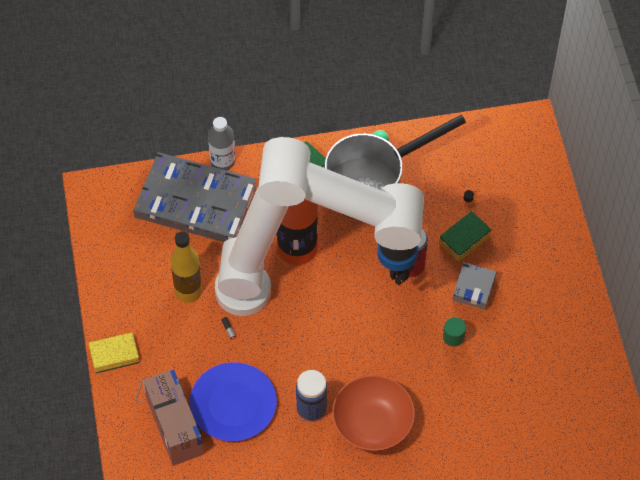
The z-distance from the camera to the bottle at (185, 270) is 390 cm.
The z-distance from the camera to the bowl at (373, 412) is 389 cm.
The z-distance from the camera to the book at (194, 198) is 411 cm.
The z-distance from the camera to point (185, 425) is 377 cm.
